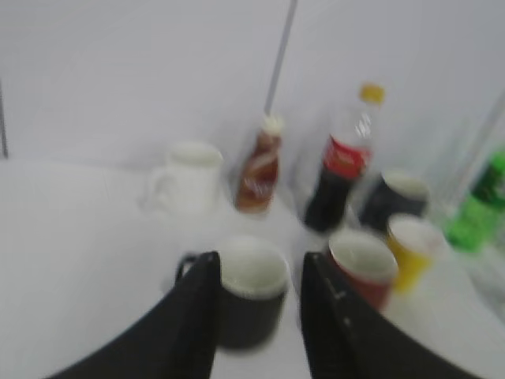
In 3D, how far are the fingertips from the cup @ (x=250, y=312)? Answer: That's about 26.0 cm.
